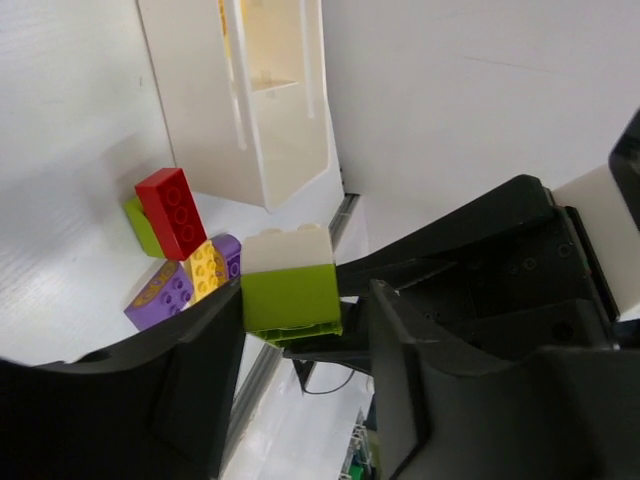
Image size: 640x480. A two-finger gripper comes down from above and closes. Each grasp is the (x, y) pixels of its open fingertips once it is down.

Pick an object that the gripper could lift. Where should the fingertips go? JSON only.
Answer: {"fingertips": [[129, 164], [165, 260]]}

